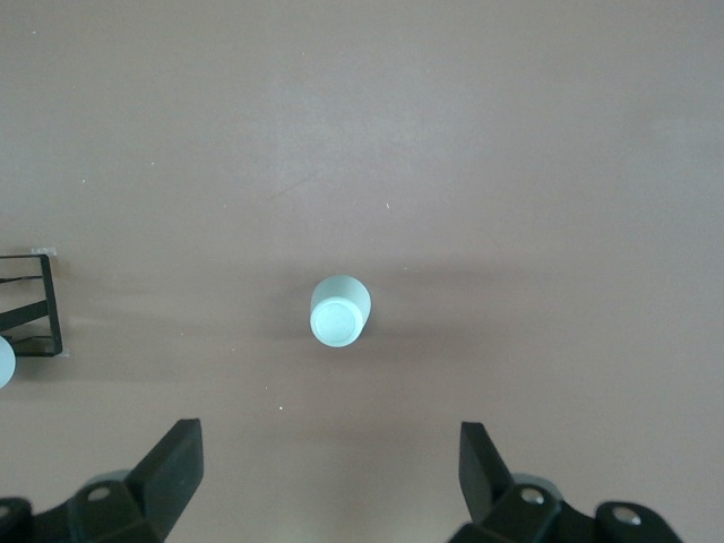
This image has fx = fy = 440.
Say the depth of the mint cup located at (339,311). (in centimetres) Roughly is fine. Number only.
46

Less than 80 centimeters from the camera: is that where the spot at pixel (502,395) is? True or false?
True.

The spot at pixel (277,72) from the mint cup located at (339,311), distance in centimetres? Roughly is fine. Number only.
29

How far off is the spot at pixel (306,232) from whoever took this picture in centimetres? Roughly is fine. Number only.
54

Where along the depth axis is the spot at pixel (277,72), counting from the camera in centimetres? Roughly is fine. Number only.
50

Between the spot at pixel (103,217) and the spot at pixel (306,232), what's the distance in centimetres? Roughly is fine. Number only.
25

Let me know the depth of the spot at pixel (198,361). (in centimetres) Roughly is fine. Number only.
57

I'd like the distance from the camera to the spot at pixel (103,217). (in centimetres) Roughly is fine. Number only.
53

